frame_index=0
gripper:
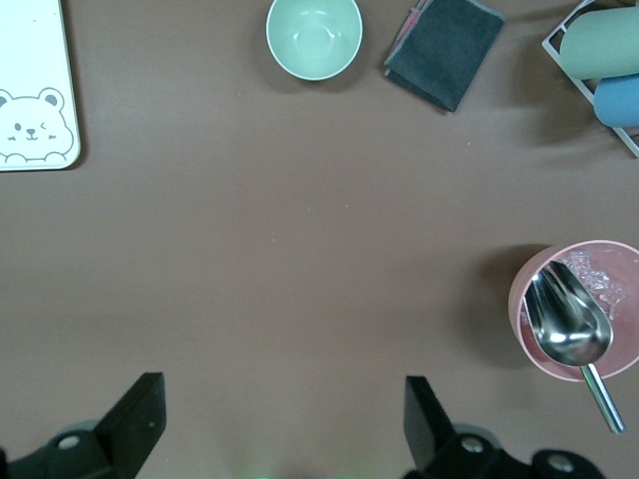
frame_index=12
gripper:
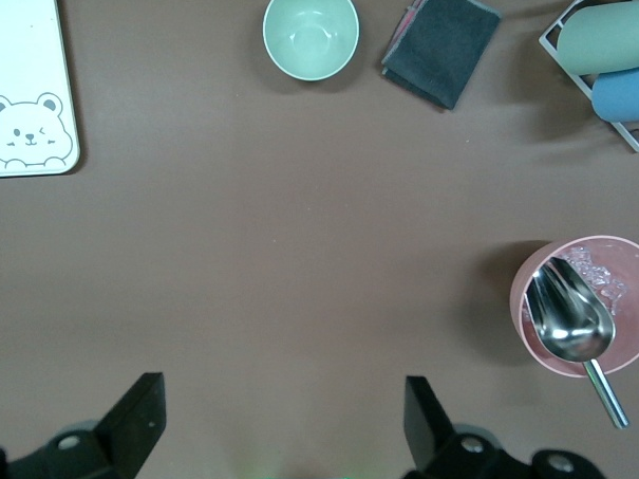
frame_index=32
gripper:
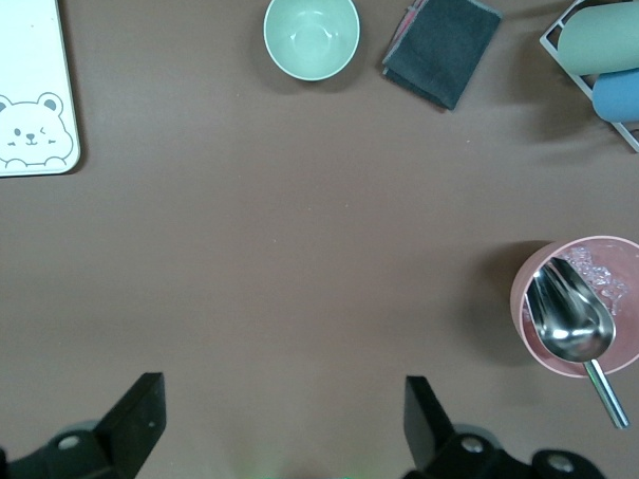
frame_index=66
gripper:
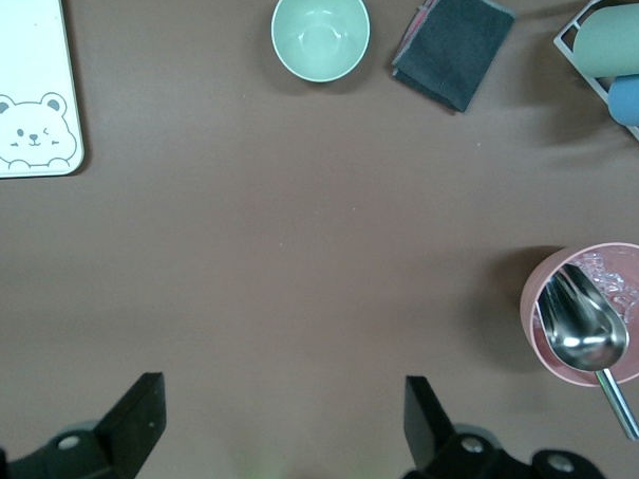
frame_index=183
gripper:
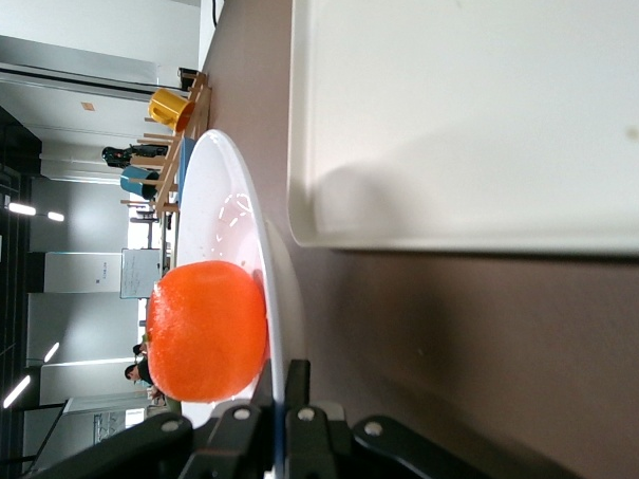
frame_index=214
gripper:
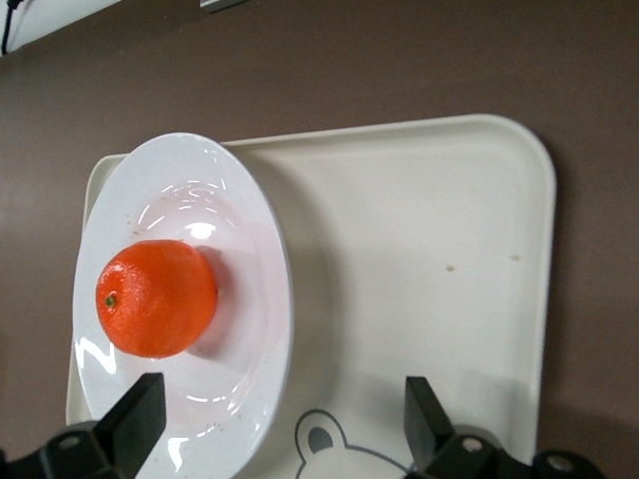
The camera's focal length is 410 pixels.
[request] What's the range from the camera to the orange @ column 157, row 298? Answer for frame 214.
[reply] Approximately 232 mm.
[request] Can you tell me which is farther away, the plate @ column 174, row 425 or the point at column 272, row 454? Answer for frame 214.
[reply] The plate @ column 174, row 425.
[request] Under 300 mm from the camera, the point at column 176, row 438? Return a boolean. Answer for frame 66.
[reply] False
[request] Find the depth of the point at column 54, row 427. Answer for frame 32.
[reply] Approximately 654 mm.
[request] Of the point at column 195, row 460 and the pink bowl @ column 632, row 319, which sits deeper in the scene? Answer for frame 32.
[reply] The point at column 195, row 460.
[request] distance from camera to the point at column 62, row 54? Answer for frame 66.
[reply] Approximately 539 mm.
